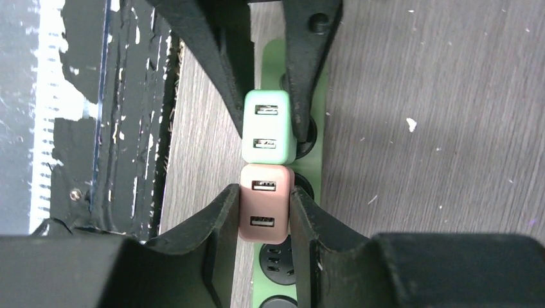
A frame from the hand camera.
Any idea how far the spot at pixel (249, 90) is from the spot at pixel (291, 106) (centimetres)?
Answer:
Approximately 3.0 centimetres.
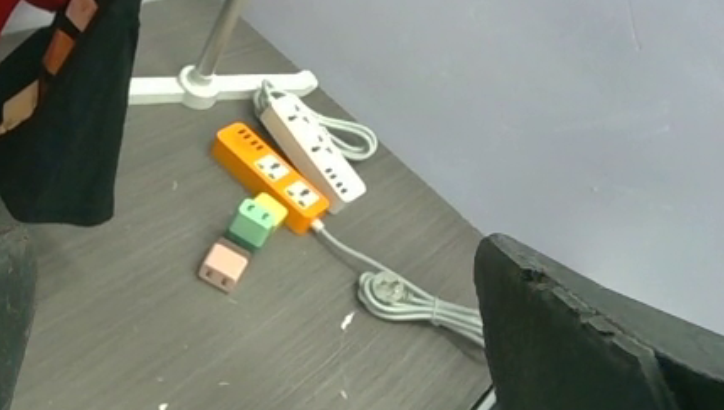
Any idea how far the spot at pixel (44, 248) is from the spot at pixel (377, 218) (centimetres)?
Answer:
Approximately 41.1 centimetres.
